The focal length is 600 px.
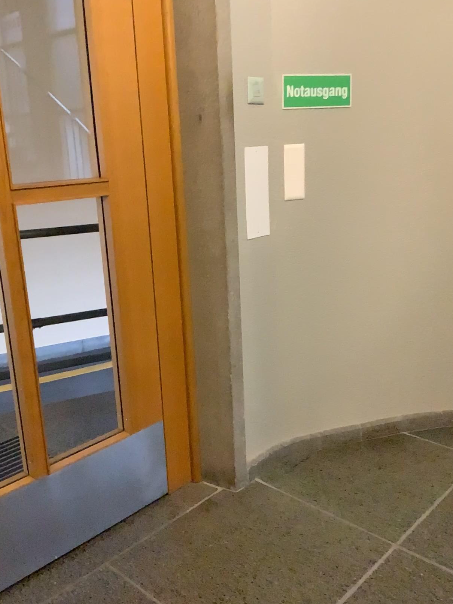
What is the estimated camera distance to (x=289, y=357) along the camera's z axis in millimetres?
2479

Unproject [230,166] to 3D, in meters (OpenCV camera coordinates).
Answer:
(0.02, -0.47, 2.09)

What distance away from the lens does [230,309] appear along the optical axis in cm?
217

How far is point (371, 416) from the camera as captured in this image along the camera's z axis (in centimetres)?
271

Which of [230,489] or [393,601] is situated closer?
[393,601]

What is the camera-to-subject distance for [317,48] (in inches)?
87.3

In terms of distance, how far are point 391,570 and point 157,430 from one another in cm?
93

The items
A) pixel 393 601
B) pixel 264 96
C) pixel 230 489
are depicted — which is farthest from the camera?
pixel 230 489

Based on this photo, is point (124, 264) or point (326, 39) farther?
point (326, 39)

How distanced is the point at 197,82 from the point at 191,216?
1.48ft

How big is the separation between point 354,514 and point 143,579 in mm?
781

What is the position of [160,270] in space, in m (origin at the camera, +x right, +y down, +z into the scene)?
(-0.24, -0.11, 2.14)

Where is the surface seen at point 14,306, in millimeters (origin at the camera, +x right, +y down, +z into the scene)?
(-621, 14, 1757)

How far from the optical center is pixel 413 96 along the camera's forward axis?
7.80 feet

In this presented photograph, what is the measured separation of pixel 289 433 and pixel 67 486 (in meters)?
0.99

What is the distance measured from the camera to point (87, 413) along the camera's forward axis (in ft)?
9.84

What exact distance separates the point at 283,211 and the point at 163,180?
1.65ft

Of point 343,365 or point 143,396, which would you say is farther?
point 343,365

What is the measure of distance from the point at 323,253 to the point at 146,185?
793mm

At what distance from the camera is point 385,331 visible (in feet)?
8.58

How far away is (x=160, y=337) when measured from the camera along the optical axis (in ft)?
7.21

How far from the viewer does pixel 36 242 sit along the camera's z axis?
2.90 m

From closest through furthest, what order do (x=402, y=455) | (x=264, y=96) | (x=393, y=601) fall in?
1. (x=393, y=601)
2. (x=264, y=96)
3. (x=402, y=455)
